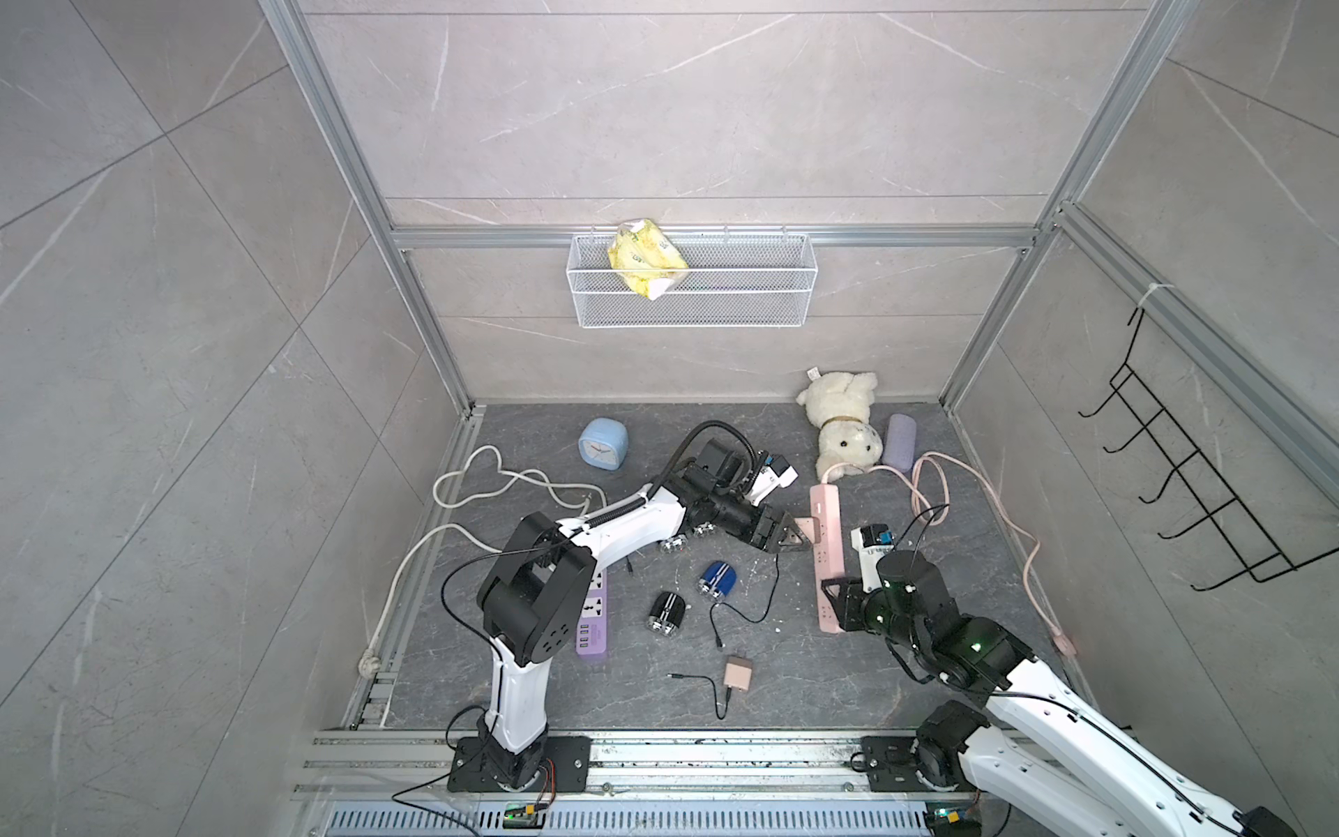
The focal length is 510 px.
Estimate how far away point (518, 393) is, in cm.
125.8
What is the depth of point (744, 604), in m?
0.911
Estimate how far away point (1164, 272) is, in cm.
72.9
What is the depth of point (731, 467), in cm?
74.1
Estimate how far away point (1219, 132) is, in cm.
65.0
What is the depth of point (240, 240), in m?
0.644
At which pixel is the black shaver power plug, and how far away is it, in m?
(667, 612), 0.873 m
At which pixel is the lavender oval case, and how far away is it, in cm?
(899, 437), 112.5 cm
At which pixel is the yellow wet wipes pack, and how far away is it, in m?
(641, 252), 0.879 m
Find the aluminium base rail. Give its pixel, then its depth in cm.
(339, 786), 74.1 cm
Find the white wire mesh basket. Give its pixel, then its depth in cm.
(728, 282), 90.8 cm
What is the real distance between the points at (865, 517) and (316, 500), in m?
0.969
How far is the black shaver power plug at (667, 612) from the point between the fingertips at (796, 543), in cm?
25.4
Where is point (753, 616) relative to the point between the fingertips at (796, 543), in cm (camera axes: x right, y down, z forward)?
-5.8, 14.6, 8.1
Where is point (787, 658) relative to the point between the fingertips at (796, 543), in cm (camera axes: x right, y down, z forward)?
-0.8, 20.1, 3.6
